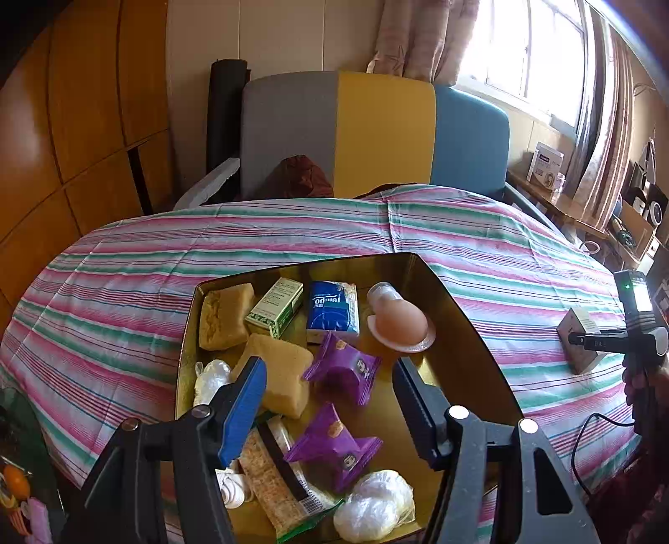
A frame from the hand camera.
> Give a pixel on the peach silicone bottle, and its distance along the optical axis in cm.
(399,324), 24.7 cm
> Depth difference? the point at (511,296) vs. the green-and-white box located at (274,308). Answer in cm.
8.9 cm
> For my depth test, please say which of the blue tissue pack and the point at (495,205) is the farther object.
the point at (495,205)
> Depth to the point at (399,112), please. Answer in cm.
75.6 cm
